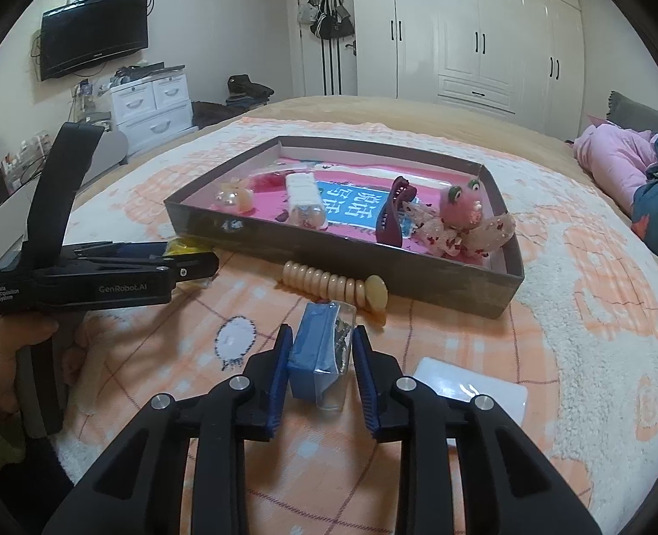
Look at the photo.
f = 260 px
**Please report the distance between the lens and the spot at x=459, y=365. (in centimeters)**
13.0 cm

**distance from camera to the spot at x=147, y=218? (in centimeters)**
26.9 cm

**What distance separates the spot at x=203, y=368 from the camera? (in centimeters)**
12.8 cm

**How far away does the spot at x=436, y=311 sit from the point where this was shot? (in centimeters)**
16.4 cm

